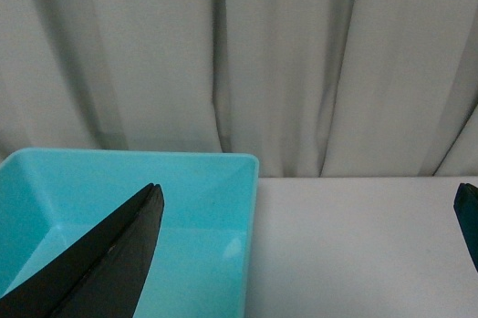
From the hand's current position, the turquoise bin at 208,188 is to the left.
Only counting the approach direction, the turquoise bin at 208,188 is forward of the fingertip plane by 20.6 cm.
The up/down move of the end effector in its own frame that lines it up with the turquoise bin at 208,188 is 18.7 cm down.
